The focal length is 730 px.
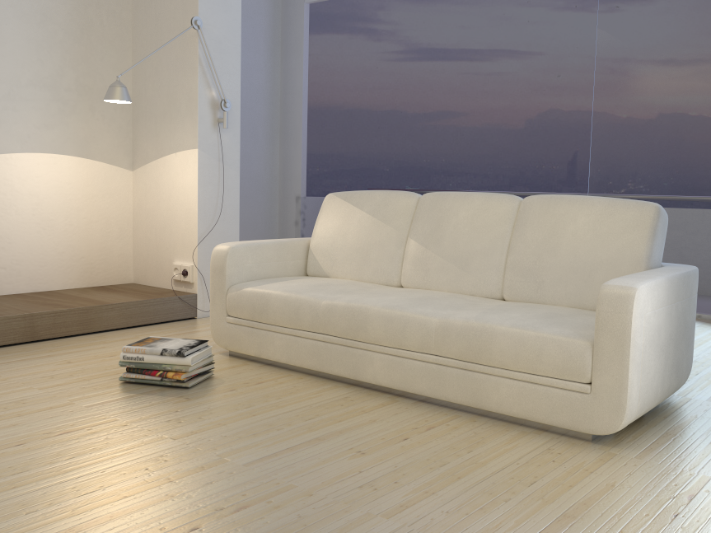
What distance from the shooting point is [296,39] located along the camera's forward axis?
753 centimetres

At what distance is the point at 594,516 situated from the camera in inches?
76.6

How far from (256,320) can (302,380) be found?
1.44 feet

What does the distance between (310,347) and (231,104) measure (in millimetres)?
2075

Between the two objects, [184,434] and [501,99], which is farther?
[501,99]

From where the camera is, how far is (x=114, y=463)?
7.43 feet

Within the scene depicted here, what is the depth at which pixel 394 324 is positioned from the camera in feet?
9.86

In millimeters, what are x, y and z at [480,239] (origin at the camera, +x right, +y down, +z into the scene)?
(587, -128, 3408)

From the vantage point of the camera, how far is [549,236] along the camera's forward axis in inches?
126

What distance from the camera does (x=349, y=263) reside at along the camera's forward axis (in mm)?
3863

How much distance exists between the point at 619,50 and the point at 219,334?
3.76m

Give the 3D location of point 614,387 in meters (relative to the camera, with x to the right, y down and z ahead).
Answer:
(0.87, 0.41, 2.44)

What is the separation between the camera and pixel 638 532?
1855 mm

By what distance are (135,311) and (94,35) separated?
1.86 meters

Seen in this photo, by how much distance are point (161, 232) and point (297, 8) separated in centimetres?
359

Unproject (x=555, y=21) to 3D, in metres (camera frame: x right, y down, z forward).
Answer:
(2.98, -3.65, 10.76)

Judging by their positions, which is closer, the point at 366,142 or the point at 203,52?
the point at 203,52

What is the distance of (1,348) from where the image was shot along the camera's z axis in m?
3.80

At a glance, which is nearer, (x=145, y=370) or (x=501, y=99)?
(x=145, y=370)

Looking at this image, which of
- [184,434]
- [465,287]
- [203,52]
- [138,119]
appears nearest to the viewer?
[184,434]

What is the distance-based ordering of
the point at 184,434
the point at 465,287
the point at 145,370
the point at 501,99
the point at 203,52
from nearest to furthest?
the point at 184,434 < the point at 145,370 < the point at 465,287 < the point at 203,52 < the point at 501,99

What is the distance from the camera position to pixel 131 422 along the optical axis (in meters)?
2.66

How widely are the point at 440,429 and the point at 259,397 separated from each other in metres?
0.79
